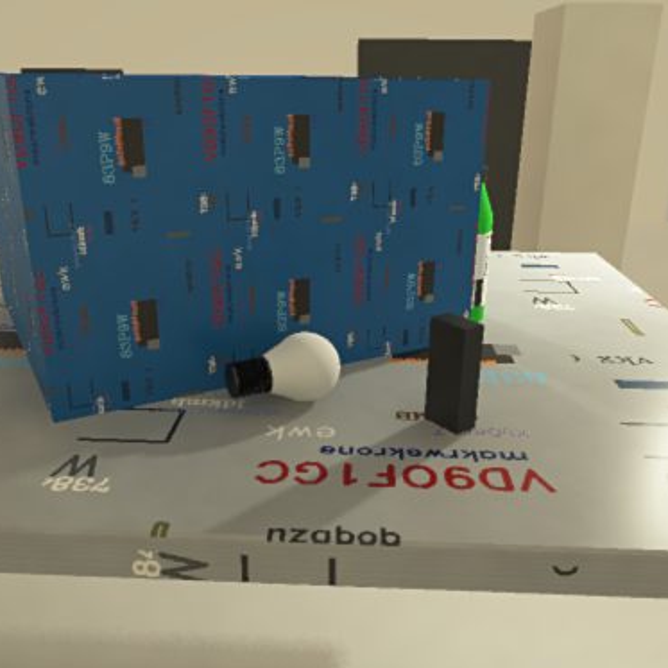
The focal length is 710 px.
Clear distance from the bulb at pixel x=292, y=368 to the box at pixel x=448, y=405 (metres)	0.063
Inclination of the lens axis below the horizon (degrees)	20
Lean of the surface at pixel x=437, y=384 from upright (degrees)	0
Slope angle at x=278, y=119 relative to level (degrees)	90
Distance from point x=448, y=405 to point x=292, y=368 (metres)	0.107
